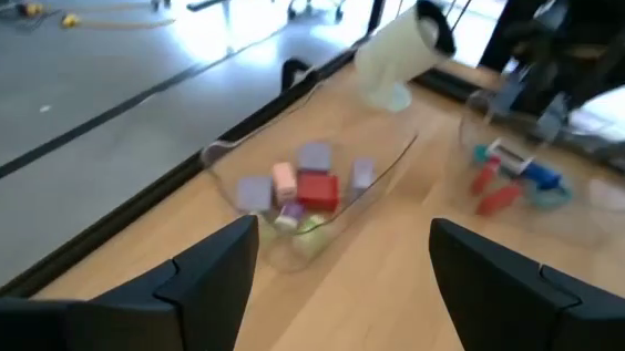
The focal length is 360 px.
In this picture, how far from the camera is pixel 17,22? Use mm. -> roughly 2345 millimetres
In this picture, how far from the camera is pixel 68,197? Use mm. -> roughly 1464 millimetres
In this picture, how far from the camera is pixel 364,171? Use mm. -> roughly 510 millimetres
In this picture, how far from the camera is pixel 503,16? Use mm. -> roughly 937 millimetres
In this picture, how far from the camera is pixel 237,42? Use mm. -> roughly 2460 millimetres
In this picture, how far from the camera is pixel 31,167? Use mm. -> roughly 1553 millimetres
